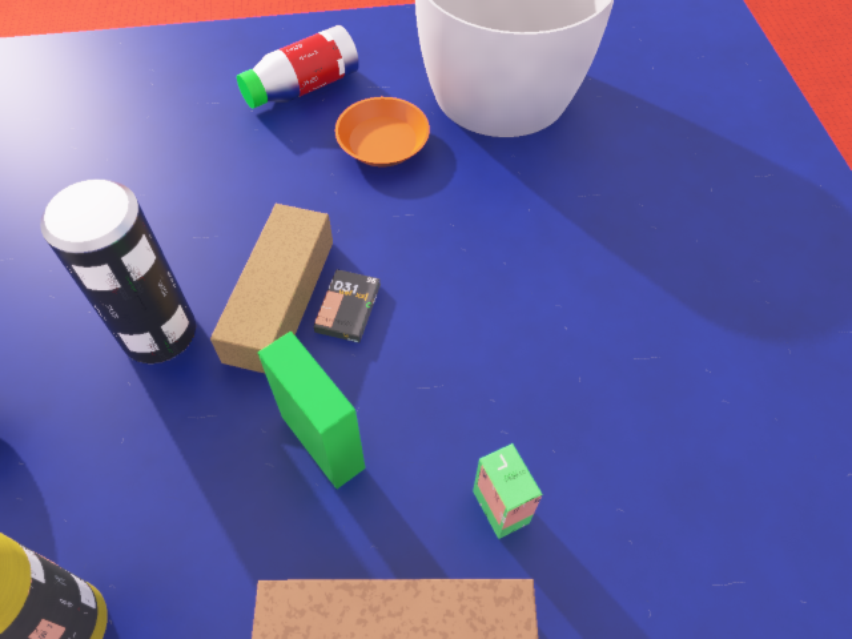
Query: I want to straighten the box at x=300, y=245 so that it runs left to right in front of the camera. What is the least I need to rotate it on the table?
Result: 76 degrees
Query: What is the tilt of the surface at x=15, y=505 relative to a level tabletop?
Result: 0 degrees
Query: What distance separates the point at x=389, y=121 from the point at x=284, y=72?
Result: 9.7 centimeters
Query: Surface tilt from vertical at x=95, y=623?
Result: 0 degrees
